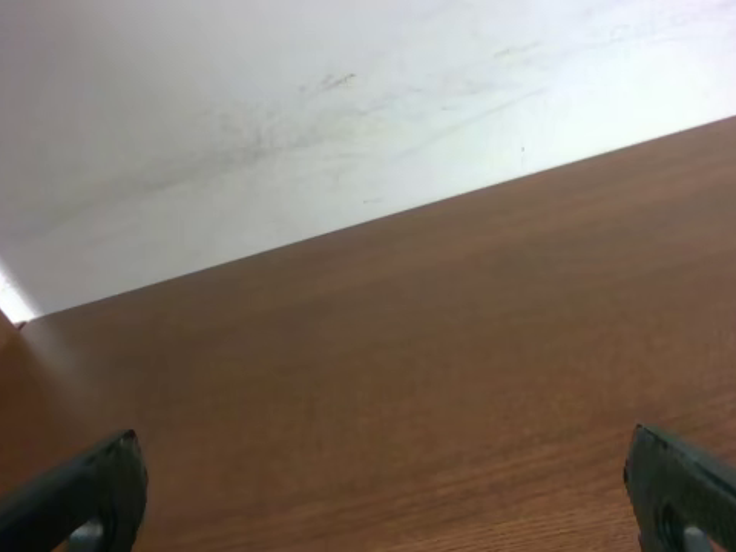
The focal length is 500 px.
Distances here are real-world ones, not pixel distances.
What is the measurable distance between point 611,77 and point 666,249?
25.2 centimetres

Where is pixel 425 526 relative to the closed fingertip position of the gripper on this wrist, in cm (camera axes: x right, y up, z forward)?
(2.8, -10.0, 16.8)

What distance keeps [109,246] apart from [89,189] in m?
0.08

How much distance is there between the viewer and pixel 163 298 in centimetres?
63.2

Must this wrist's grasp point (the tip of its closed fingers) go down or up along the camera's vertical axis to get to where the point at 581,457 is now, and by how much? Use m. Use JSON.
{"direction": "down", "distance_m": 0.066}

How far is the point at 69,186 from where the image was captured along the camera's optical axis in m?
0.62

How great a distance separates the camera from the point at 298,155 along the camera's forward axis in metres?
0.59

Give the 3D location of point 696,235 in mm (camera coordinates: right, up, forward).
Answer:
(272, 34, 397)

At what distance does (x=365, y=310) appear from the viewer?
0.46m

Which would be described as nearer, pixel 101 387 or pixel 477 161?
pixel 101 387

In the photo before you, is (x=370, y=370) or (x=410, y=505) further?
(x=370, y=370)

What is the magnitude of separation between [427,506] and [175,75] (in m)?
0.51

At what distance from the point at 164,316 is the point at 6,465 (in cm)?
20.3

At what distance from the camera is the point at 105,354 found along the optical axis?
1.809 feet

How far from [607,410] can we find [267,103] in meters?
0.47

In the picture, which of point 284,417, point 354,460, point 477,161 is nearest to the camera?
point 354,460

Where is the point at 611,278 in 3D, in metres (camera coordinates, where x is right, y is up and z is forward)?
(0.194, -0.002, 0.387)

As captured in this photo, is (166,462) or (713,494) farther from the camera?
(166,462)

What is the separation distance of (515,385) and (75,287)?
61.7cm

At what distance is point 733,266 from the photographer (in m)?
0.35

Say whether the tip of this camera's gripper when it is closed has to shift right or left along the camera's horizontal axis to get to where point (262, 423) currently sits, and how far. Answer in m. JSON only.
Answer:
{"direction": "left", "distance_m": 0.081}

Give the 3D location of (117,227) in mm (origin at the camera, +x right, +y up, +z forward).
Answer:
(-318, 61, 645)

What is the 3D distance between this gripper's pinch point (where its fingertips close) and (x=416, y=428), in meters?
0.24

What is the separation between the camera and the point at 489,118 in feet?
1.87

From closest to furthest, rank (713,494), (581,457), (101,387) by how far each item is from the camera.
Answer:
1. (713,494)
2. (581,457)
3. (101,387)

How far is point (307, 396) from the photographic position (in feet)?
1.26

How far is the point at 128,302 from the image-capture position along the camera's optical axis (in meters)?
0.65
